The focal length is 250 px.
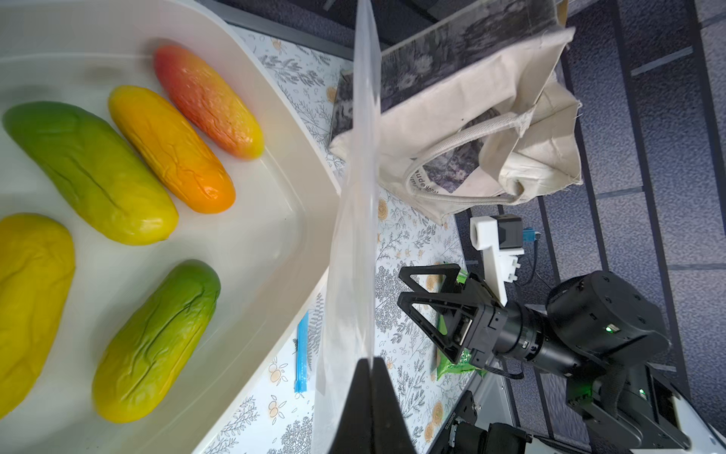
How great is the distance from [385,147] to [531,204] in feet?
1.456

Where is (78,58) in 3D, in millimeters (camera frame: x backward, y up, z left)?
(-224, 138, 254)

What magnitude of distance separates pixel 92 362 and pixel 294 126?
0.263 metres

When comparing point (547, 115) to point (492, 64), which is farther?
point (547, 115)

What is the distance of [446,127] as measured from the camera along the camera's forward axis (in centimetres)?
34.1

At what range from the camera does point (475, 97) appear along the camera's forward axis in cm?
30.8

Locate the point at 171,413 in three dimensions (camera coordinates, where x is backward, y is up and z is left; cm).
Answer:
(-21.8, -15.1, 16.7)

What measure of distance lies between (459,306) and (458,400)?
0.438 metres

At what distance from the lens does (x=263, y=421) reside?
0.953 feet

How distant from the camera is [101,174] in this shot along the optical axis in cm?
18.7

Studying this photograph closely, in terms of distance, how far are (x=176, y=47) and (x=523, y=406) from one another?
3.444ft

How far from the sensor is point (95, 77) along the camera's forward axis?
0.754 feet

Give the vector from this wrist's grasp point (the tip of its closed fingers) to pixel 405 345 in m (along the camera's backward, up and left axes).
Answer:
(-0.385, -0.161, -0.073)

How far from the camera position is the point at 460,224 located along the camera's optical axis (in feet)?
2.380

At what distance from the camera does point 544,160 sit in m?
0.430

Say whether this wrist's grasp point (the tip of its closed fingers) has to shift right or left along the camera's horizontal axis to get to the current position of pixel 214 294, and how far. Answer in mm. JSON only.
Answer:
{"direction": "left", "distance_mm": 138}

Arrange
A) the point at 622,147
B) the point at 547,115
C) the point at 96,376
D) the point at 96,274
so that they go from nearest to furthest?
1. the point at 96,376
2. the point at 96,274
3. the point at 547,115
4. the point at 622,147

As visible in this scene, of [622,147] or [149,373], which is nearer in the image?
[149,373]

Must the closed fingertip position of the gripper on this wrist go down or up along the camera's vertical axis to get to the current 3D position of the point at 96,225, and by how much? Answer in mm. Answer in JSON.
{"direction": "up", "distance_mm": 50}

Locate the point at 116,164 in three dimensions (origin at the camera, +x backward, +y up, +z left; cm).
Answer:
(-19.3, 4.3, 19.0)

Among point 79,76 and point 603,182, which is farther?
point 603,182

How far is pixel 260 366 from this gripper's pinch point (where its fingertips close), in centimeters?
16.8

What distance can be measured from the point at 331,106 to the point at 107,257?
1.124 ft

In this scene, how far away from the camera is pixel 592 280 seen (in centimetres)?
24.7

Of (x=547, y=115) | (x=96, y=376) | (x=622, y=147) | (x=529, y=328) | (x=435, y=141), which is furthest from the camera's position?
(x=622, y=147)

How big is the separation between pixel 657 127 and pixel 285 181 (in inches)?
26.07

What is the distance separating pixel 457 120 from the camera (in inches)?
13.01
